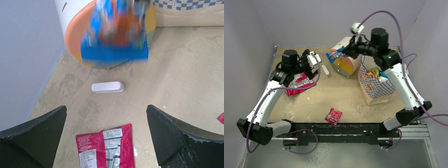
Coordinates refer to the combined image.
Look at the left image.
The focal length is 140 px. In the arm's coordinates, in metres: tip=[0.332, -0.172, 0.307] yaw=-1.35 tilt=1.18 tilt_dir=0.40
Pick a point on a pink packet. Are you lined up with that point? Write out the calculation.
Pink packet: at (107, 147)
Spot straight below the gripper: (148, 121)
Offset right in the image ≈ -0.123 m
Offset up in the image ≈ -0.074 m
Image right, in the arm's axes = (cos(yaw), sin(yaw)) = (cos(-1.35), sin(-1.35)) = (0.219, -0.976)
Image up, in the arm's axes = (-sin(yaw), cos(yaw)) = (0.976, 0.219)
Move = offset right × image right + offset up × image up = -0.123 × (0.219, -0.976) + (-0.074) × (0.976, 0.219) = (-0.099, 0.104) m
Goal = tip + move = (0.332, -0.172) + (-0.099, 0.104) = (0.233, -0.068) m
Distance to move = √((-0.099)² + 0.104²) = 0.144 m
Lined up (within 0.02 m)? 0.144 ≥ 0.02, so no
